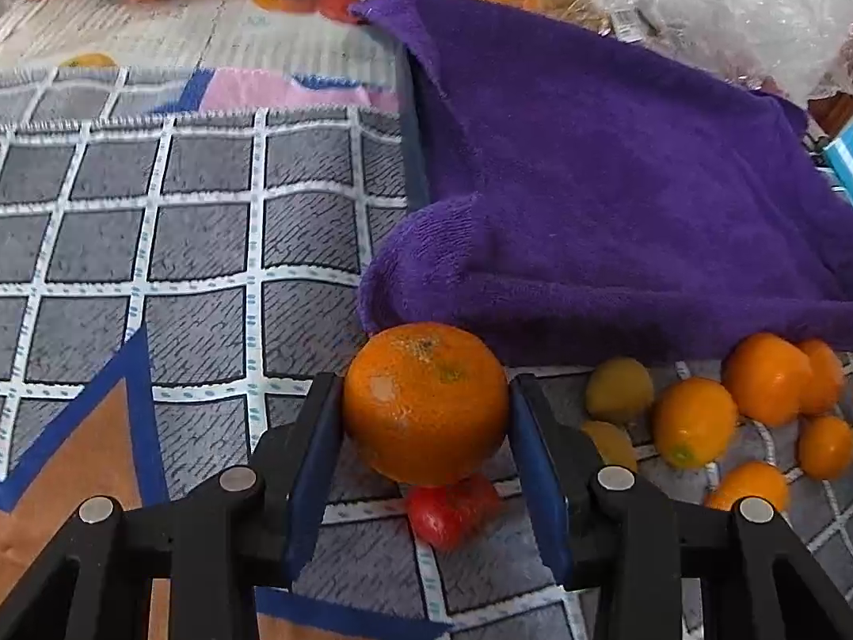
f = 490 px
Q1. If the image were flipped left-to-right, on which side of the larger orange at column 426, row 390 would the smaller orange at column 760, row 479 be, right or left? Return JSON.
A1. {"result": "left"}

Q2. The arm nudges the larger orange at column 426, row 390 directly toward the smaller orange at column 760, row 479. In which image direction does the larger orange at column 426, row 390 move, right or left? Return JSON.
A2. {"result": "right"}

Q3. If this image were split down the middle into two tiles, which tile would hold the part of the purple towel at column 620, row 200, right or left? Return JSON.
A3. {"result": "right"}

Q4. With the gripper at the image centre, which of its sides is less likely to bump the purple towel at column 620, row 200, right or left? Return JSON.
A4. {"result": "left"}

